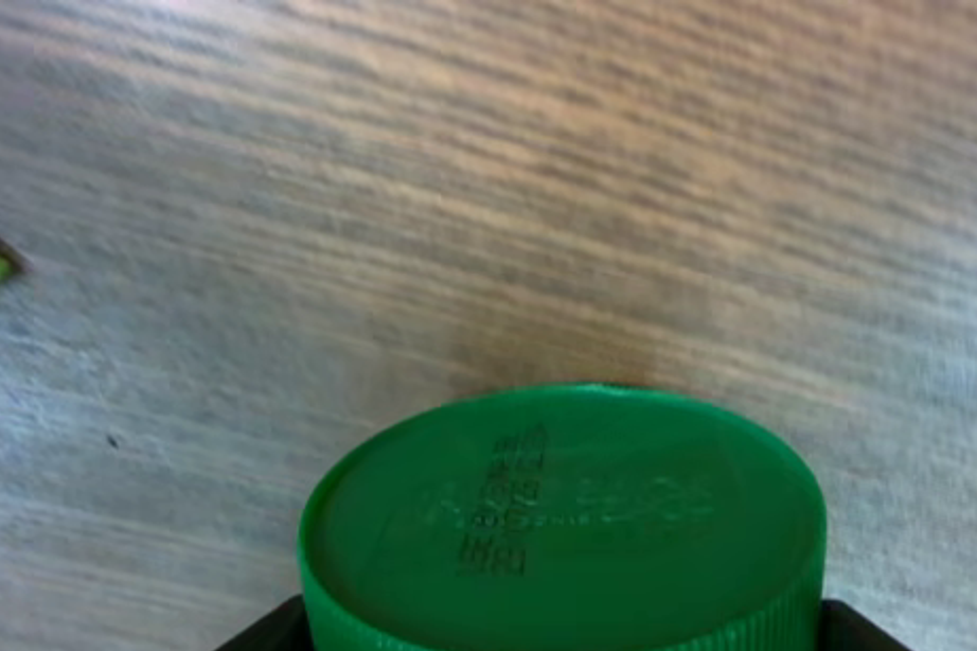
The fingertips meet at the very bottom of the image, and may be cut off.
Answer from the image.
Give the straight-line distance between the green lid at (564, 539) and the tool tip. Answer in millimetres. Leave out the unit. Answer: 20
